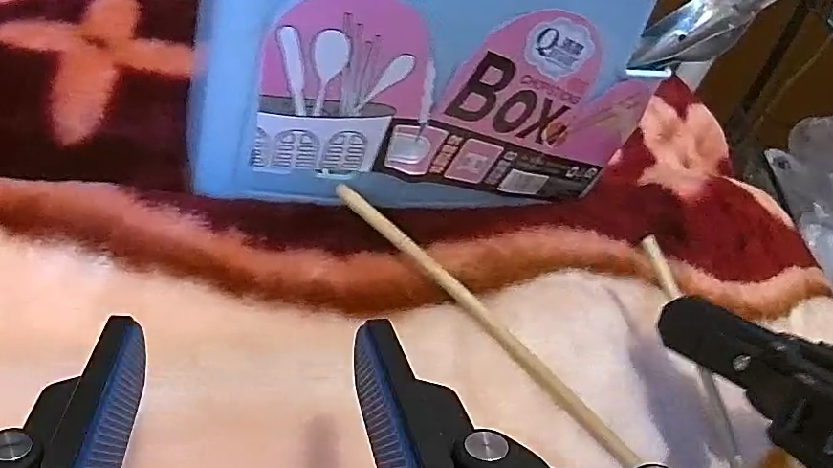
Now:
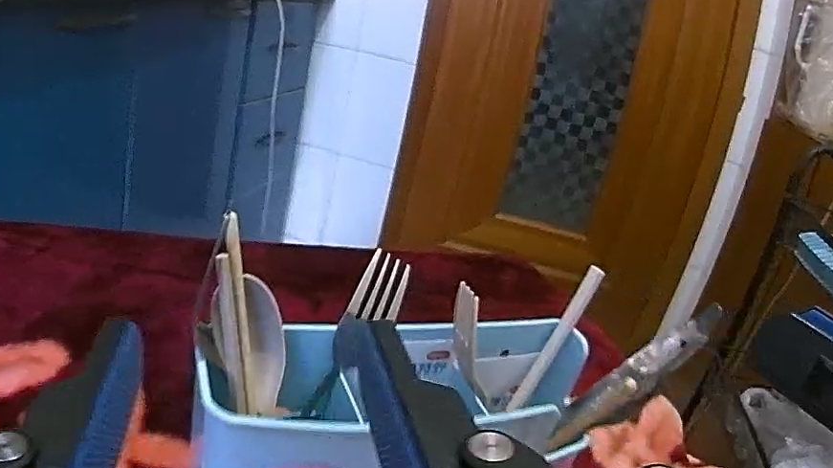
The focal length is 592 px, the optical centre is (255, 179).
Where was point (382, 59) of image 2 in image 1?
out of view
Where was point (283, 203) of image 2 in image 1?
out of view
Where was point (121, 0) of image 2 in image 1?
out of view
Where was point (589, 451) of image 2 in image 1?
[639, 132]
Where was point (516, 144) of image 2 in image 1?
out of view
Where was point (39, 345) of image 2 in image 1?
out of view
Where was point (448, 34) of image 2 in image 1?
out of view
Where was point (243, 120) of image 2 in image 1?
out of view
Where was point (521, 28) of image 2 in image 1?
out of view
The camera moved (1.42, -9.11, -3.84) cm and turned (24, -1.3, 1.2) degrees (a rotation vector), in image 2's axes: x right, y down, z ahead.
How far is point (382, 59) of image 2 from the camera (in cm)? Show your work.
Same point in image 1: out of view, so can't triangulate
Depth by eye ≈ 152.7 cm
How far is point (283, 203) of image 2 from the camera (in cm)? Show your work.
Same point in image 1: out of view, so can't triangulate
Depth by eye ≈ 172.5 cm
